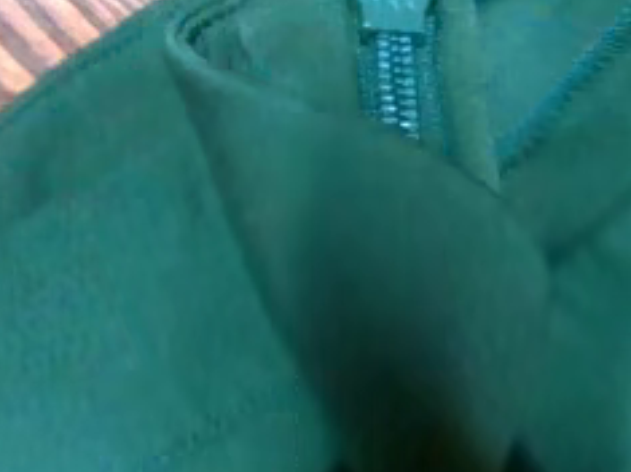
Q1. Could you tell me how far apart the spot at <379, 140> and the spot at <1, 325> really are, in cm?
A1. 6.0 centimeters or so.

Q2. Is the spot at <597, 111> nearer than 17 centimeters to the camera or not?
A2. yes

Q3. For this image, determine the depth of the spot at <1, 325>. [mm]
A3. Maybe 129 millimeters.

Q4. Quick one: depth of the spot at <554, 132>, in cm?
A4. 13.0 centimeters or so.

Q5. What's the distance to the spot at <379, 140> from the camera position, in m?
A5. It's roughly 0.110 meters from the lens.

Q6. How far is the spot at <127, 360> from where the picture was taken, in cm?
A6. 13.1 centimeters or so.

